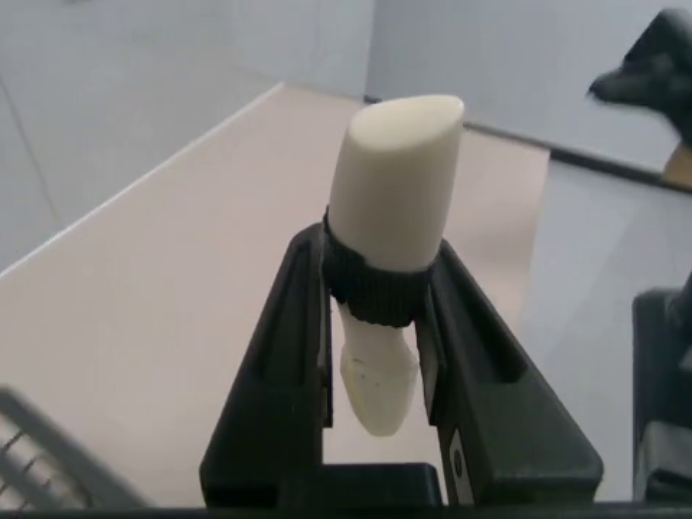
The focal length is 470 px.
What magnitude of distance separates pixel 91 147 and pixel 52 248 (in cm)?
15.3

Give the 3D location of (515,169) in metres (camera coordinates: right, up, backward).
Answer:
(0.302, 0.161, -0.853)

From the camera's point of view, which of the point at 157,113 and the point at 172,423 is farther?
the point at 157,113

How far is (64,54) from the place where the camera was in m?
0.56

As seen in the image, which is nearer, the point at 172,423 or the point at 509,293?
the point at 172,423

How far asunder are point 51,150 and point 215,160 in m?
0.27

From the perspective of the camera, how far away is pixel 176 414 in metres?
0.45

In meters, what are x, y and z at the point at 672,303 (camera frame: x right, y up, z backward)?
(0.359, -0.049, -0.523)

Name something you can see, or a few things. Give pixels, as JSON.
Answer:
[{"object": "knife handle", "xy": [397, 159]}]

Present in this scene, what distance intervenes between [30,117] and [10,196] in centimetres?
9.8

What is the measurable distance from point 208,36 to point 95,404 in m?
0.63

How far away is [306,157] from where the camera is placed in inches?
33.47

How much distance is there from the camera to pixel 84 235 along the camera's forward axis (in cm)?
62.6

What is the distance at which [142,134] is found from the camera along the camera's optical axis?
2.416ft

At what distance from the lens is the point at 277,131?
0.92 metres

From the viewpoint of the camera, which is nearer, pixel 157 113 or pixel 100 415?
pixel 100 415

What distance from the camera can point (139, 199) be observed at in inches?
27.64

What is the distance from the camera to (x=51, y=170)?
598 mm
